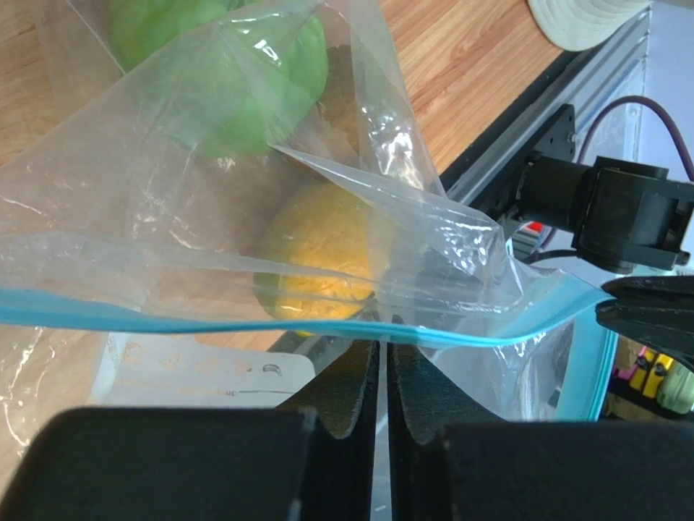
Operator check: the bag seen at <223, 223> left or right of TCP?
Left!
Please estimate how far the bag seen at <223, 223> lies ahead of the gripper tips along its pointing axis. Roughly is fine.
It's 0.09 metres.
